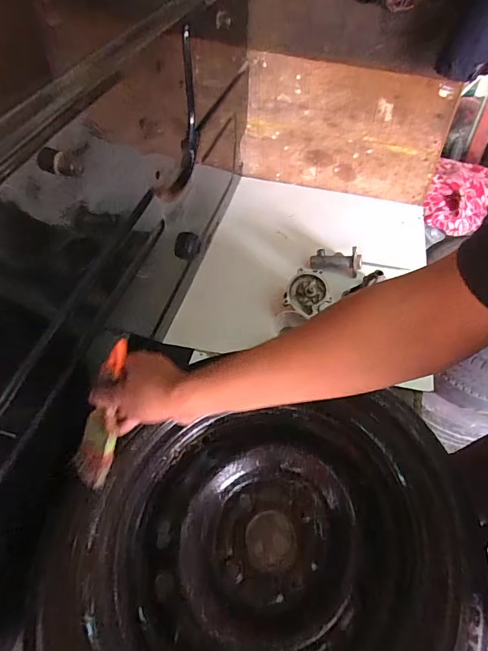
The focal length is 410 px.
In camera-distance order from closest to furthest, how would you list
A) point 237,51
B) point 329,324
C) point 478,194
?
point 329,324 → point 237,51 → point 478,194

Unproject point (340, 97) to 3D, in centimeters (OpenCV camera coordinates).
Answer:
(24.6, -57.3, 96.5)

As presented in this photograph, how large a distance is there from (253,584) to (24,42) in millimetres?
1537

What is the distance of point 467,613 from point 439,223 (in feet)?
5.531

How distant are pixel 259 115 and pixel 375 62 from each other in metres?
0.320

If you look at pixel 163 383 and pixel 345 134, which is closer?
pixel 163 383

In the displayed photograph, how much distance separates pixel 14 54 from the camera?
1.324 m

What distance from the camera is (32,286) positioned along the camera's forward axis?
2.836 ft

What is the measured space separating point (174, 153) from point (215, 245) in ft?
1.480

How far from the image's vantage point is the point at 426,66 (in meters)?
0.868

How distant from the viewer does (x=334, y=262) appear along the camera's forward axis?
3.181 ft

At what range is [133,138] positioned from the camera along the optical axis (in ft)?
3.919

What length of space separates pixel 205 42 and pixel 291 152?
35.4 cm

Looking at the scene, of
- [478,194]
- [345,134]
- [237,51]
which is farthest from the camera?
[478,194]

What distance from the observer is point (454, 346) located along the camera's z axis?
13.14 inches

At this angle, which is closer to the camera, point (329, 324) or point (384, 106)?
point (329, 324)

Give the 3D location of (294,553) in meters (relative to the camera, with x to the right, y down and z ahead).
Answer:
(0.072, 0.299, 0.558)

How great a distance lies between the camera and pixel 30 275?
2.945 feet

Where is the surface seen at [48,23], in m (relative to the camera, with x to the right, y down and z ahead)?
(-0.549, -0.871, 1.203)

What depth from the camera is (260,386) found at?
0.429 meters

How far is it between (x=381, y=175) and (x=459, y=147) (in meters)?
1.456

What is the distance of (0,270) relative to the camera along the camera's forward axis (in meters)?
0.845
